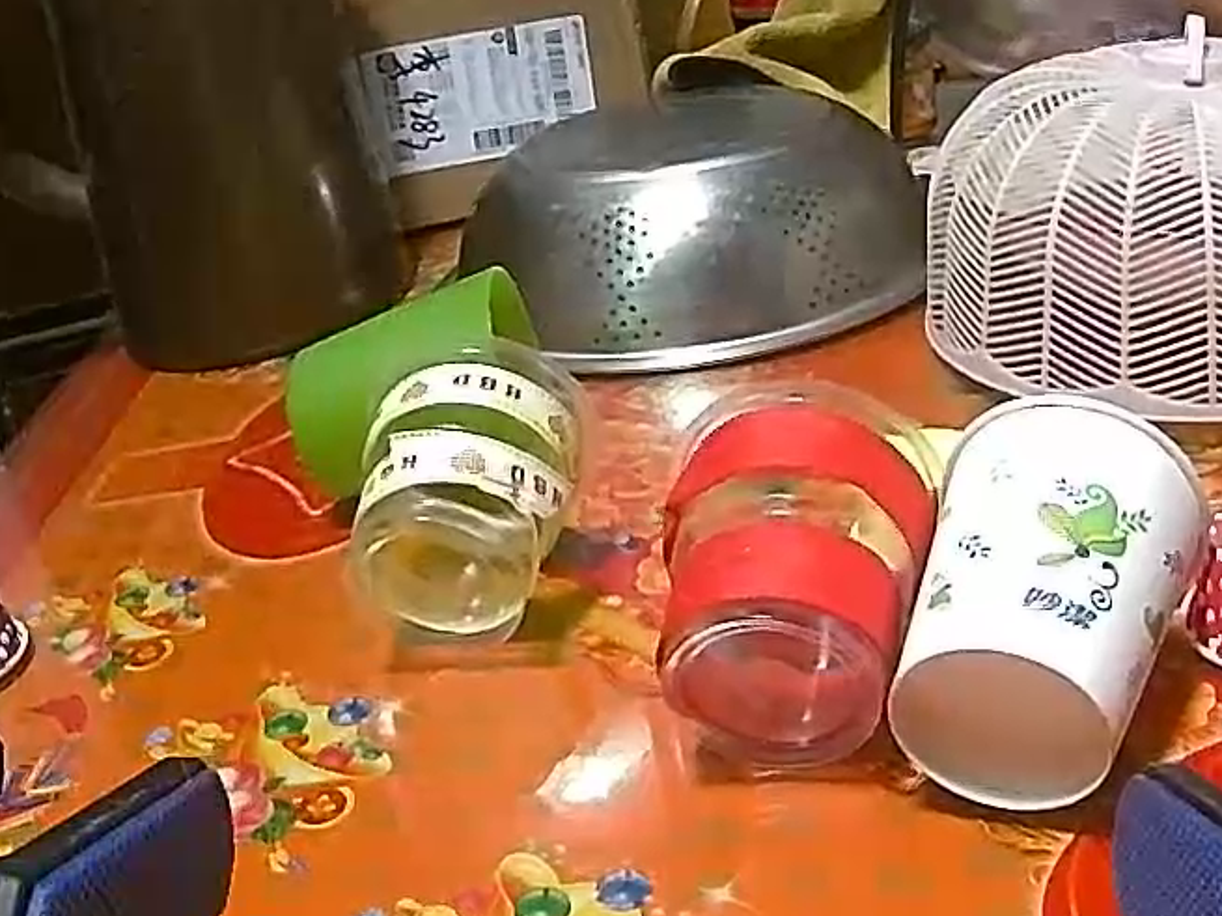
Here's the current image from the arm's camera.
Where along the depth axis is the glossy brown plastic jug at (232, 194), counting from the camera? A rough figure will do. 619 millimeters.
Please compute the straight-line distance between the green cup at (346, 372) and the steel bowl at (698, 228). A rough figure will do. 171 millimeters.
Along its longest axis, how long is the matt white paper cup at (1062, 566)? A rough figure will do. 97 millimeters.
